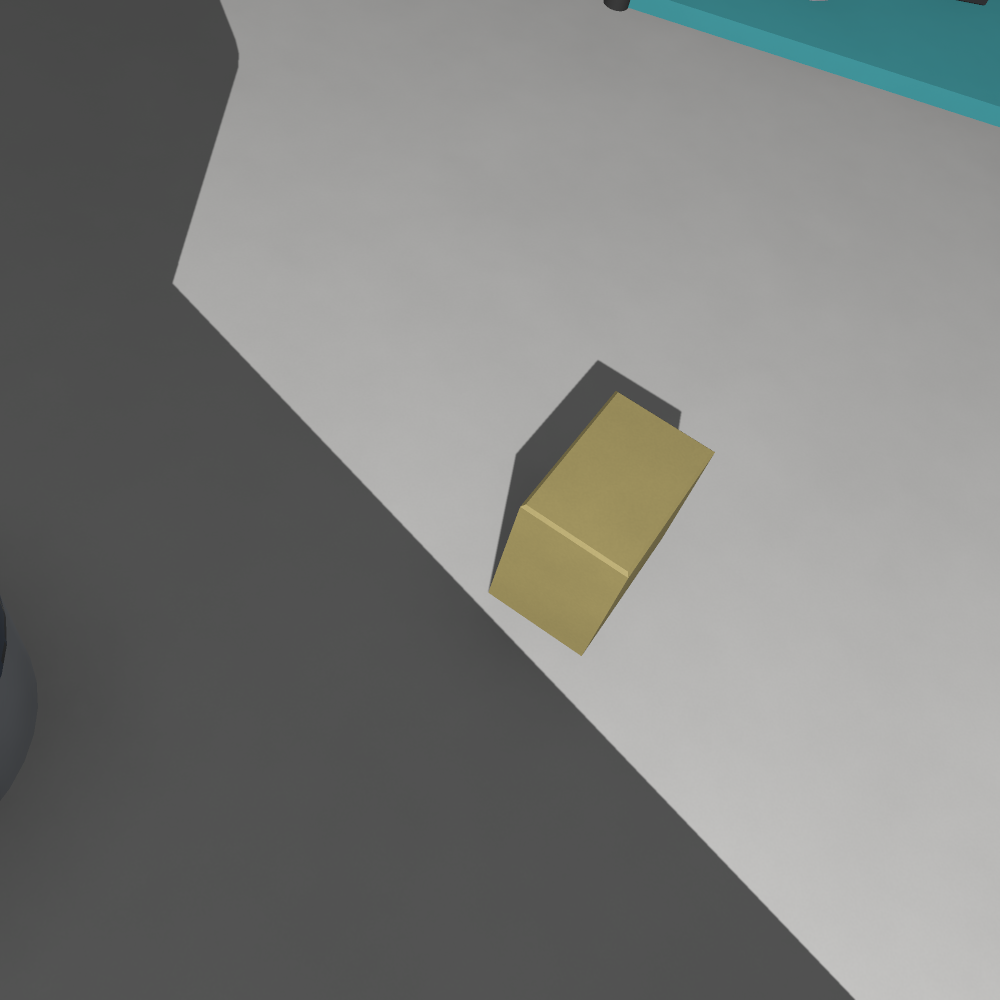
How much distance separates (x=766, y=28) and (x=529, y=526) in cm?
38.0

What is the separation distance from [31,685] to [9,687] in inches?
0.98

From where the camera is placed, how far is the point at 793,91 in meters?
0.521

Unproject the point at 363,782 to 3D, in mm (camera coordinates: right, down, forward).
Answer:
(-38, 79, 282)

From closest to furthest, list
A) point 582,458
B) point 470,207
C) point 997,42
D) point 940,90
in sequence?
point 582,458, point 470,207, point 940,90, point 997,42

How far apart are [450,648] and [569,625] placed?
3.7cm

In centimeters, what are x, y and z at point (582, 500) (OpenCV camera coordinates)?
(2.3, 0.0, 28.4)

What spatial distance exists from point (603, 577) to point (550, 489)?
0.095 feet

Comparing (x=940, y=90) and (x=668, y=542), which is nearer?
(x=668, y=542)

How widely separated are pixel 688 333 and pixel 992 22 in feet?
1.132

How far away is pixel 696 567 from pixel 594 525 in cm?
7.7

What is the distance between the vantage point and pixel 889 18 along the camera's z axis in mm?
562

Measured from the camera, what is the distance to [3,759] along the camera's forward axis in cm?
25.3

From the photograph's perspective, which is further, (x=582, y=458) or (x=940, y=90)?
(x=940, y=90)

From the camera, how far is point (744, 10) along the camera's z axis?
1.760 ft

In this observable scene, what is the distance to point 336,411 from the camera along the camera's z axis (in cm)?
35.1

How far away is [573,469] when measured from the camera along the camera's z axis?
0.289m

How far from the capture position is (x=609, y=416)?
0.995ft

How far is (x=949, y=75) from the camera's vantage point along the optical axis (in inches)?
21.22

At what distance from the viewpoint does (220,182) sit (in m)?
0.404

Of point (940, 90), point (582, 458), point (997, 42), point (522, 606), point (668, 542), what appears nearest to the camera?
point (582, 458)

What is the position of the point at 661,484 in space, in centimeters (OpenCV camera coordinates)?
(4.7, -0.5, 29.2)

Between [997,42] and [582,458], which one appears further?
[997,42]
